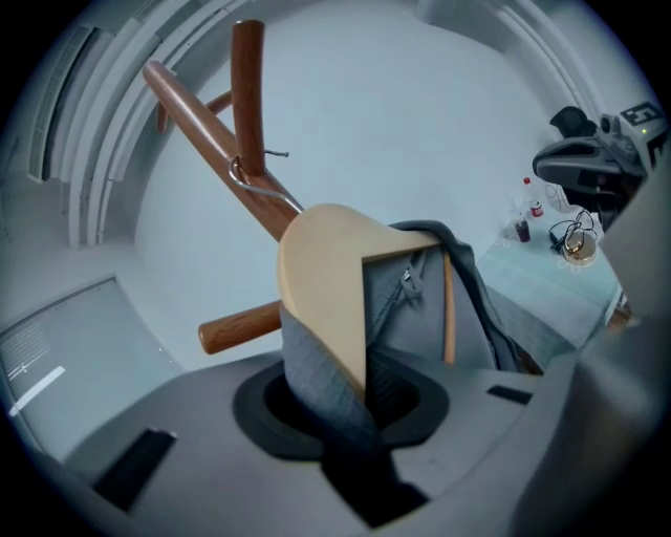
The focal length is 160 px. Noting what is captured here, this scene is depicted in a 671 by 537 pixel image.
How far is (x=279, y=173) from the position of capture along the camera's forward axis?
22.20 inches

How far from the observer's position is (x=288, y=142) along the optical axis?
0.53m

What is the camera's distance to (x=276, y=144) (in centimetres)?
52.8
